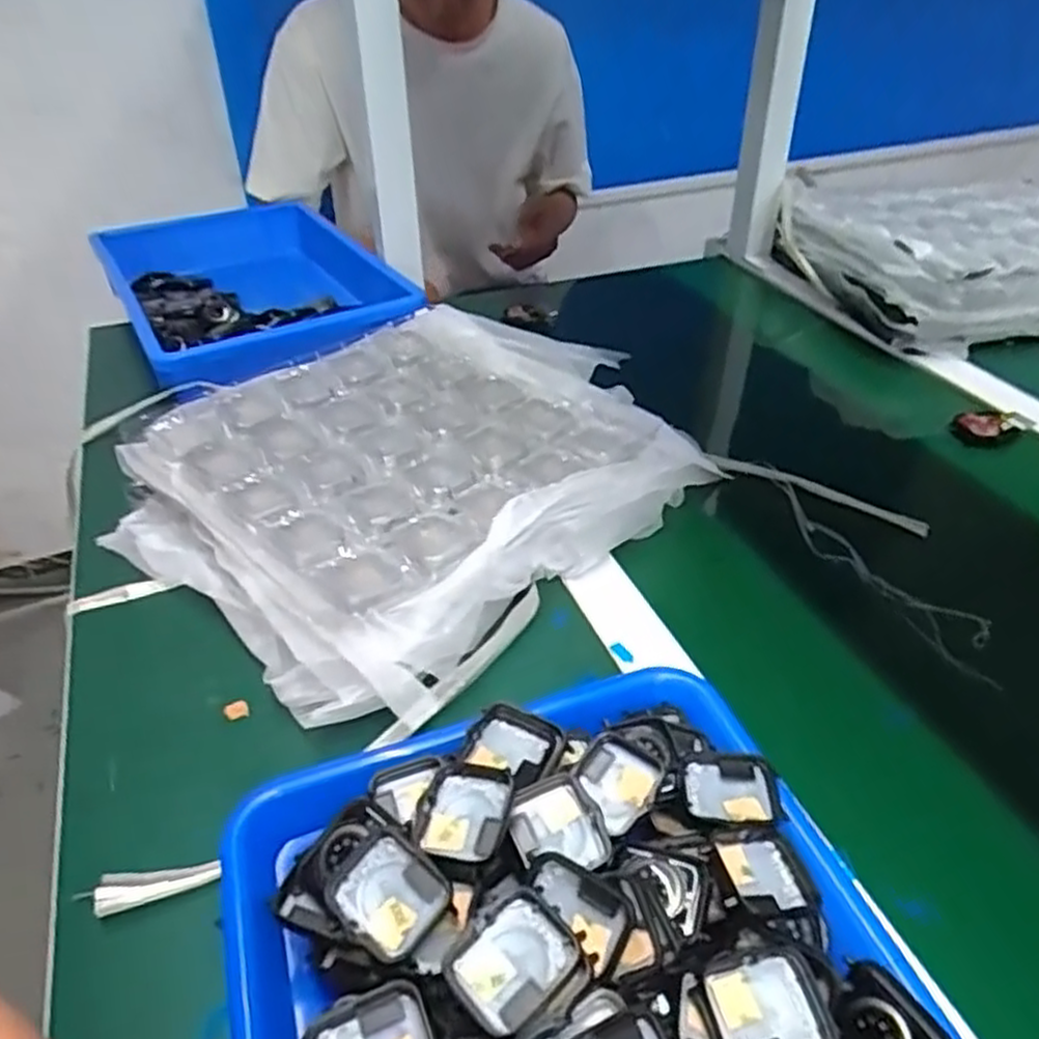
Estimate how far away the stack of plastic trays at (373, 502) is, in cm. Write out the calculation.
Endpoints: (252, 656), (617, 354)
Actual span ≈ 34.8 cm
Span in the image = √((617 − 252)² + (656 − 354)²) = 474 px
Focal length ≈ 790 px
Distance = focal length × actual span ÷ span in the image = 790 × 34.8 ÷ 474 = 58.0 cm
